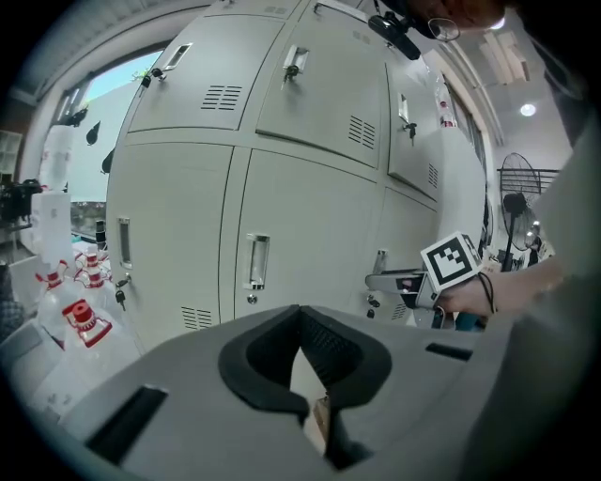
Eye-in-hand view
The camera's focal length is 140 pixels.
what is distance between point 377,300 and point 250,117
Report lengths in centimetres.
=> A string stretched from point 377,300 to point 250,117 would measure 51.5 centimetres.
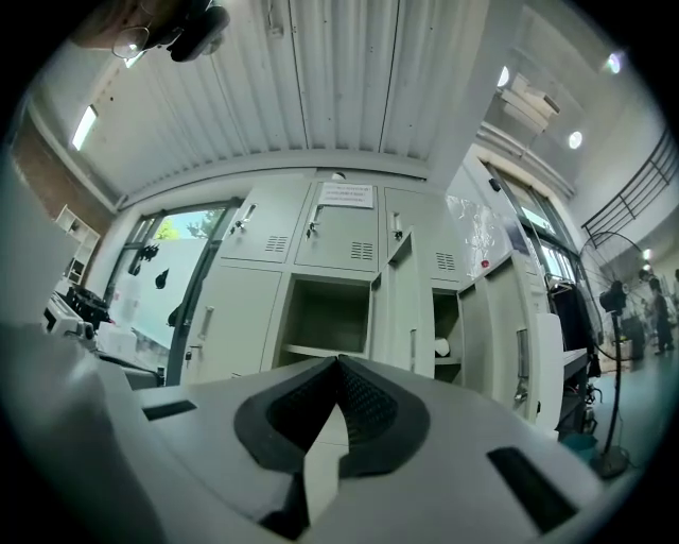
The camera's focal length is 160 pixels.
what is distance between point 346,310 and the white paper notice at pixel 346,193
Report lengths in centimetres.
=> A string stretched from point 346,310 to the white paper notice at pixel 346,193 would measure 46.9 centimetres.
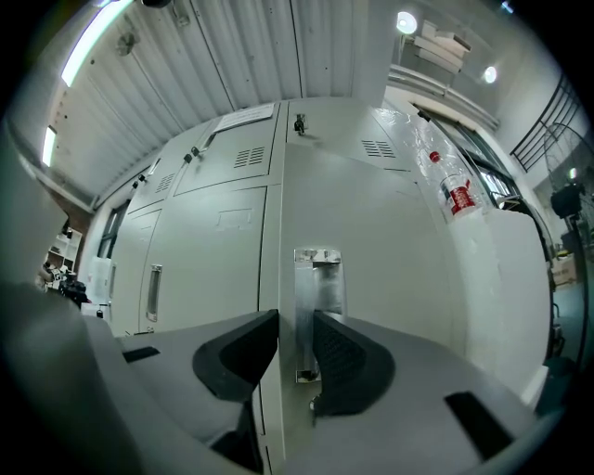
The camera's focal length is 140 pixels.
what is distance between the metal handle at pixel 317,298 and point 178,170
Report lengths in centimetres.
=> A string stretched from the metal handle at pixel 317,298 to point 178,170 would measure 50.5 centimetres.
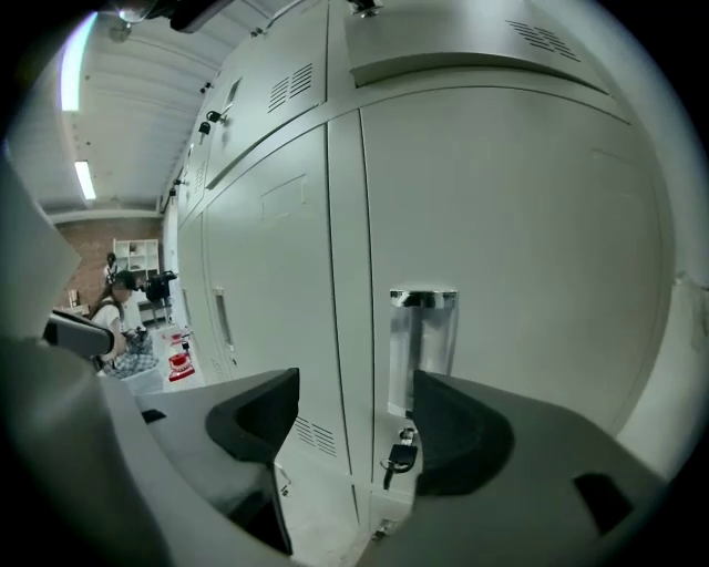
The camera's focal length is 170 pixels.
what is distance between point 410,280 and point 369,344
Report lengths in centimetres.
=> A string stretched from point 410,280 to point 369,344 would measure 5.9 centimetres.
